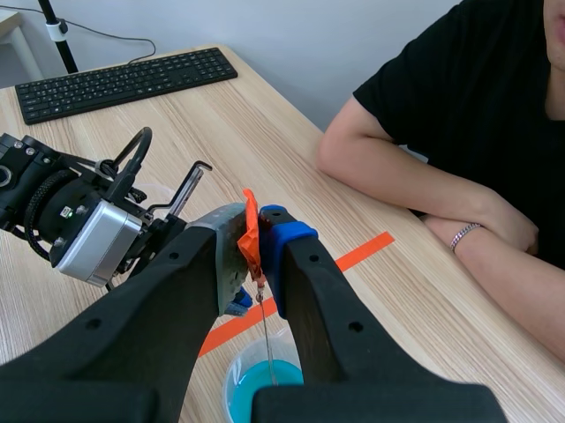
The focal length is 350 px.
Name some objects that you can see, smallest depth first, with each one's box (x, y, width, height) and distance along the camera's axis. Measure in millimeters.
orange tape strip: [199, 232, 196, 125]; 401 mm
black keyboard: [15, 48, 222, 76]; 654 mm

